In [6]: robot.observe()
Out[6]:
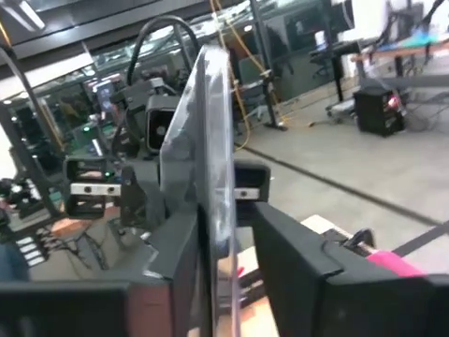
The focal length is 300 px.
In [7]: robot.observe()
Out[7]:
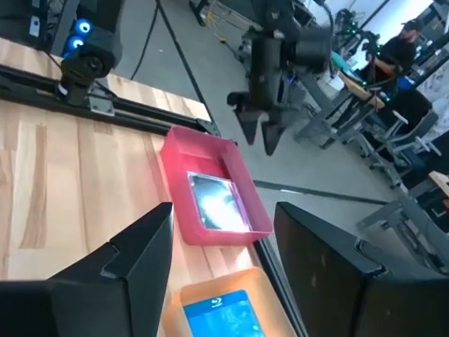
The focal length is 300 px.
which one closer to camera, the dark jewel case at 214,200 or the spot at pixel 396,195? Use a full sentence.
Weighing the dark jewel case at 214,200 against the spot at pixel 396,195 for camera distance, the nearer is the dark jewel case at 214,200.
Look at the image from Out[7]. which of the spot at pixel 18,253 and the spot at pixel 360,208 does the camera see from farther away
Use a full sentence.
Of the spot at pixel 18,253 and the spot at pixel 360,208, the camera is farther from the spot at pixel 360,208.
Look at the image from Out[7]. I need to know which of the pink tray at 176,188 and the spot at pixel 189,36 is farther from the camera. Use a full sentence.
Looking at the pink tray at 176,188 and the spot at pixel 189,36, the one further back is the spot at pixel 189,36.
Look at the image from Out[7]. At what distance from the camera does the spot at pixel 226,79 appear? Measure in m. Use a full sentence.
Looking through the camera, the spot at pixel 226,79 is about 3.53 meters away.
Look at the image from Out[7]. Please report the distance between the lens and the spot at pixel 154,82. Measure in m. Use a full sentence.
The estimated depth of the spot at pixel 154,82 from the camera is 2.55 meters.
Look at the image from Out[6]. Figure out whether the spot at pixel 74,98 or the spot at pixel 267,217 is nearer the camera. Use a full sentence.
Between the spot at pixel 267,217 and the spot at pixel 74,98, the lens is nearest to the spot at pixel 267,217.
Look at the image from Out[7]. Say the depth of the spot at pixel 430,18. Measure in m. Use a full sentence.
Relative to the camera, the spot at pixel 430,18 sits at a depth of 3.74 meters.
